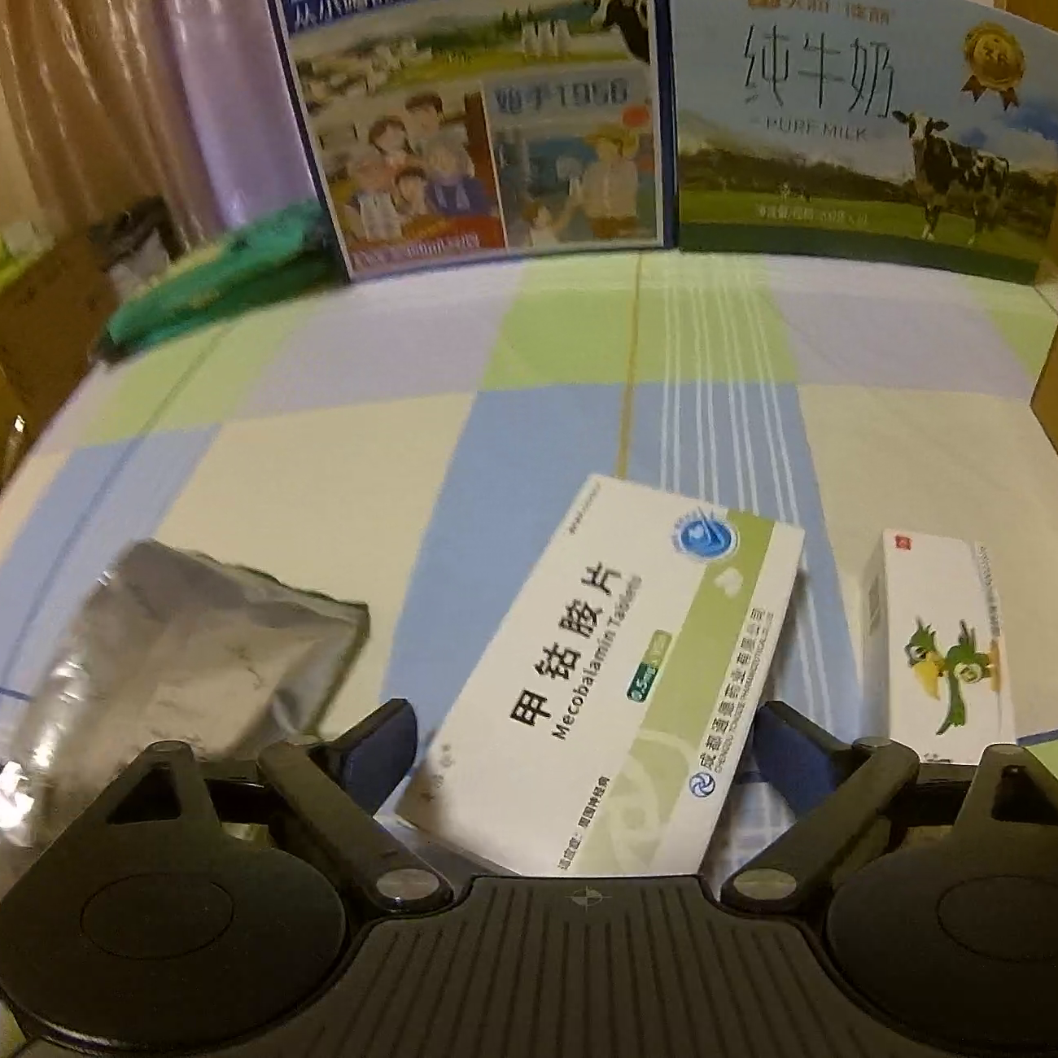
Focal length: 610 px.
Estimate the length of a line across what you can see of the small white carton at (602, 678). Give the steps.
True size ≈ 6.0 cm
Edge pixels: (493, 638), (747, 733)
Size in the image = √((747 - 493)² + (733 - 638)²) = 271 px
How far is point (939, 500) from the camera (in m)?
0.207
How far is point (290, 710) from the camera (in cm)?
15.9
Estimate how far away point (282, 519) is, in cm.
23.0
